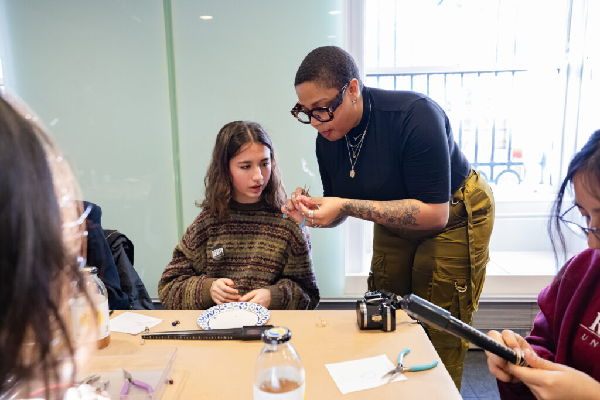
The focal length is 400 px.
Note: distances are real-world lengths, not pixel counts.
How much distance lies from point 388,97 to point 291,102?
1.07m

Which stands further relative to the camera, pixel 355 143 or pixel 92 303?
pixel 355 143

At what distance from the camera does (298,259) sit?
66.9 inches

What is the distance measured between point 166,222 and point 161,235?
3.7 inches

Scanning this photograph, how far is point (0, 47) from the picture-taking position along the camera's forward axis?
8.30 feet

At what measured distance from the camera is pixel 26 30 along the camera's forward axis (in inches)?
98.7

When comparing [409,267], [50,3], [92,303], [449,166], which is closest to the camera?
[92,303]

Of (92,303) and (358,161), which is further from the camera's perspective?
(358,161)

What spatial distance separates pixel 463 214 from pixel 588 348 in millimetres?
701

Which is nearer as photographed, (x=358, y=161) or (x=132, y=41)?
(x=358, y=161)

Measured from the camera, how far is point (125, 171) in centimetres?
262

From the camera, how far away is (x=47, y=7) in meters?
2.47

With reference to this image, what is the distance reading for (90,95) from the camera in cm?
255

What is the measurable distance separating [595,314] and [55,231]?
3.90ft

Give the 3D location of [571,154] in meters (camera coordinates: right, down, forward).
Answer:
(1.85, -0.31, 2.70)

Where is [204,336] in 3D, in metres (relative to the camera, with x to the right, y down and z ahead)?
(-0.27, 0.38, 1.11)

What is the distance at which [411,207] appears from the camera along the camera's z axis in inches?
56.6

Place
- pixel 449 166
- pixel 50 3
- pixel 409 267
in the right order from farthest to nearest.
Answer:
pixel 50 3, pixel 409 267, pixel 449 166

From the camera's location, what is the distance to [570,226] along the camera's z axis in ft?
3.31

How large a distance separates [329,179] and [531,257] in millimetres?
1906

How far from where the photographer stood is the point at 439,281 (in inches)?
63.3

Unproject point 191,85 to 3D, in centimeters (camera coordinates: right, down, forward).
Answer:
(-68, -72, 250)

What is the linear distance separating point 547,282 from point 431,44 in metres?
1.77
